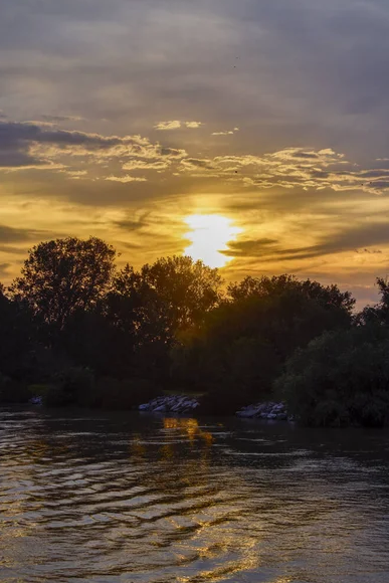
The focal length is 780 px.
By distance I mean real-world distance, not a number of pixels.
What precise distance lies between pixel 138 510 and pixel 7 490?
6201 mm

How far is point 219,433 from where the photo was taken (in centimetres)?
5136

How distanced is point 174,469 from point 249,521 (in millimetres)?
11895

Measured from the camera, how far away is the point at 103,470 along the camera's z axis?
31389 millimetres

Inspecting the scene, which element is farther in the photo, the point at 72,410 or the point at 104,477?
the point at 72,410

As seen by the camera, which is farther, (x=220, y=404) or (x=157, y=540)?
(x=220, y=404)

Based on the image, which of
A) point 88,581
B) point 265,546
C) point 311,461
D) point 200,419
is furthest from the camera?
point 200,419

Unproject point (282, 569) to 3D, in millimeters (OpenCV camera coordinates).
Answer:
(1734, 5448, 15375)

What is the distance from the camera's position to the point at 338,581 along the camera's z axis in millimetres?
14513

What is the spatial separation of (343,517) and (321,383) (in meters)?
36.1

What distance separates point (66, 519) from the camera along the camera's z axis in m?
20.8

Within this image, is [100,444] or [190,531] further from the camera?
[100,444]

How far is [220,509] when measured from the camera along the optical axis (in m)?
22.4

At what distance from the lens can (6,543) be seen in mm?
17888

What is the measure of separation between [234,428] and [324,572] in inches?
1604

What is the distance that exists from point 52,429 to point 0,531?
34741mm

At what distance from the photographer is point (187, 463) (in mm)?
34239

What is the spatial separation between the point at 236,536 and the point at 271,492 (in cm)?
730

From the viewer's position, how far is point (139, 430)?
54443mm

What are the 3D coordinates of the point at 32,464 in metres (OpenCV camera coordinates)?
(-6.90, 7.40, 33.48)

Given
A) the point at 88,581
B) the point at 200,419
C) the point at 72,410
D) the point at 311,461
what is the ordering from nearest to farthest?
1. the point at 88,581
2. the point at 311,461
3. the point at 200,419
4. the point at 72,410

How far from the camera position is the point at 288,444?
140 ft

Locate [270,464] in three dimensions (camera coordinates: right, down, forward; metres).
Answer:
(3.26, 7.40, 33.48)
